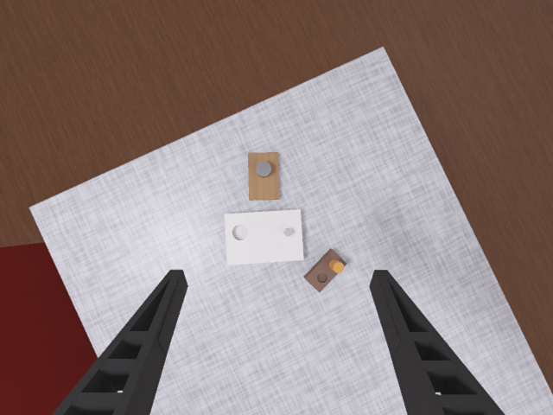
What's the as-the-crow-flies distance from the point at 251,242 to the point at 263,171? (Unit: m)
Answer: 0.108
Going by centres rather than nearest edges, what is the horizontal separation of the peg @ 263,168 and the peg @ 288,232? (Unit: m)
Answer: 0.101
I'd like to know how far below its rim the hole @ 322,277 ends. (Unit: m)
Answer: 0.006
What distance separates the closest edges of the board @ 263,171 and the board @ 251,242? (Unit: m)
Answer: 0.017
